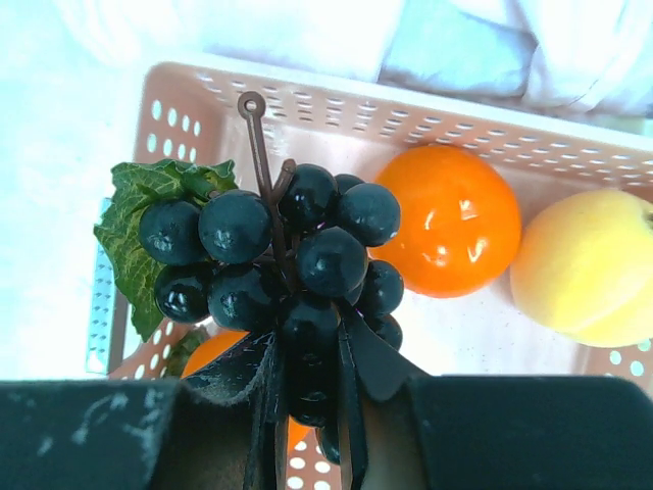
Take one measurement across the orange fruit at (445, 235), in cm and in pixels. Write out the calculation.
Physical span ≈ 7.9 cm
Edge pixels: (440, 297), (454, 147)
Span in the image = √((454 - 440)² + (297 - 147)²) = 151 px
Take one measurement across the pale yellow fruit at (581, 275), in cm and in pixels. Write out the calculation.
Physical span ≈ 7.7 cm
Edge pixels: (581, 193), (581, 343)
Span in the image = 343 - 193 = 150 px
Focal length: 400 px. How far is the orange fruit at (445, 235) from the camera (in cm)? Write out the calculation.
Depth = focal length × physical span / span in the image = 400 × 7.9 / 151 = 20.9 cm
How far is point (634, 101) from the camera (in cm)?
21.8
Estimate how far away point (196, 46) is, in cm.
19.7
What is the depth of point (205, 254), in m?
0.109
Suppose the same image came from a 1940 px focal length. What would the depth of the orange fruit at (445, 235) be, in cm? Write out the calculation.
Depth = focal length × physical span / span in the image = 1940 × 7.9 / 151 = 101.5 cm
